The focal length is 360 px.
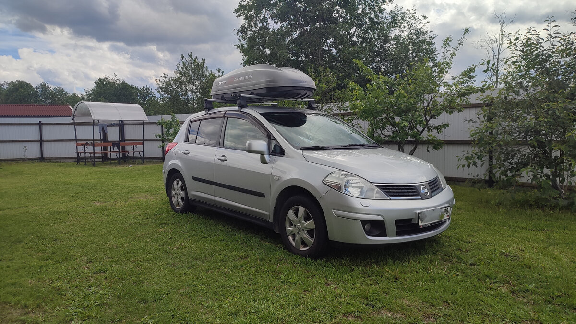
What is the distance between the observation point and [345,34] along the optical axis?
21.6 metres

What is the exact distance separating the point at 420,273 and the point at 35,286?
3332mm

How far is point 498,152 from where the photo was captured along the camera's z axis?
568 cm

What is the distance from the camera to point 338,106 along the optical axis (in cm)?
880

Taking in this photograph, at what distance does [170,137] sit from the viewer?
45.8 feet

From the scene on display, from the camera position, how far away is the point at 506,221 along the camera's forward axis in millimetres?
4867

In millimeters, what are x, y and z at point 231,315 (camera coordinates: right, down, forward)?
(-409, 1104, 2607)

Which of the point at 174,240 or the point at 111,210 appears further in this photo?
the point at 111,210

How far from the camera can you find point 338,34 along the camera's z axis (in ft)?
67.5

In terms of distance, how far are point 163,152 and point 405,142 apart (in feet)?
33.6

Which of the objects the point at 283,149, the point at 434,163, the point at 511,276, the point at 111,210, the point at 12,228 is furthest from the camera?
the point at 434,163

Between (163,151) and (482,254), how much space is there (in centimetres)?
1377

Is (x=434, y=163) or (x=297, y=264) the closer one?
(x=297, y=264)

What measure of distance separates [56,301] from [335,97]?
895cm

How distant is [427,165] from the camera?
157 inches

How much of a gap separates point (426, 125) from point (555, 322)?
5.25m

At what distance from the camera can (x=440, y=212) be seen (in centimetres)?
350

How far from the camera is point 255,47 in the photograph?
2242 cm

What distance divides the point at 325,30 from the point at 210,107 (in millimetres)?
17457

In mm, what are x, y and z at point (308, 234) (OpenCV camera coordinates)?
(207, 716, 3590)

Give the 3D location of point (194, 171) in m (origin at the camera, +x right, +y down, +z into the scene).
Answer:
(-1.32, 0.13, 5.14)

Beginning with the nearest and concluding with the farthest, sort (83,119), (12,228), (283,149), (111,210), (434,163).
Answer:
(283,149) → (12,228) → (111,210) → (434,163) → (83,119)

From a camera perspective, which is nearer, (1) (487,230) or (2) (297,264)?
(2) (297,264)
